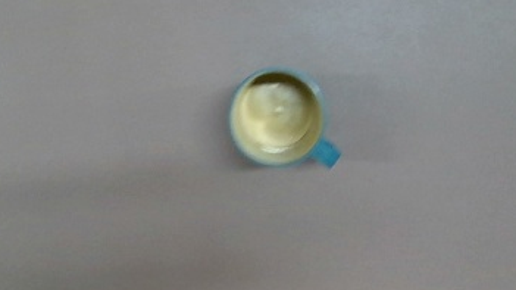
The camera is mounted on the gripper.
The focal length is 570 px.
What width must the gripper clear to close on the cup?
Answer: 9.5 cm.
